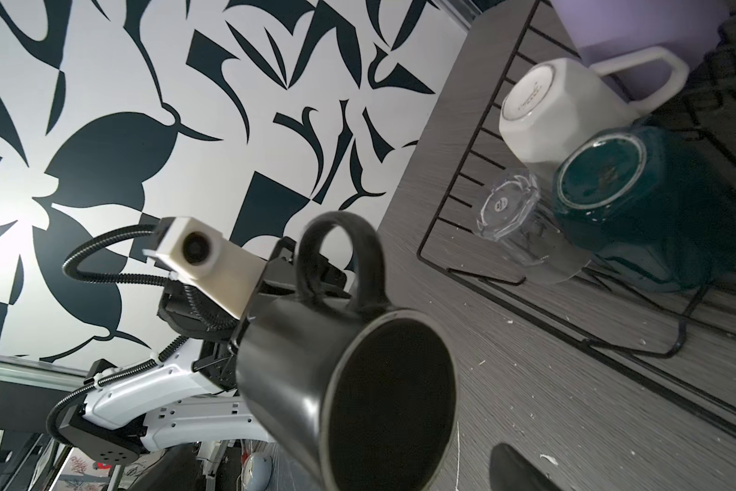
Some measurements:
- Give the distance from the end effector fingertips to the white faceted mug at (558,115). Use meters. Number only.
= 0.278
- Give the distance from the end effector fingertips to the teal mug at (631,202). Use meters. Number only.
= 0.200
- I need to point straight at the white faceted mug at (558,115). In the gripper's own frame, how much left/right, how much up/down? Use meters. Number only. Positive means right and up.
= [0.162, 0.087]
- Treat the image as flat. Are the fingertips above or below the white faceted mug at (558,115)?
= below
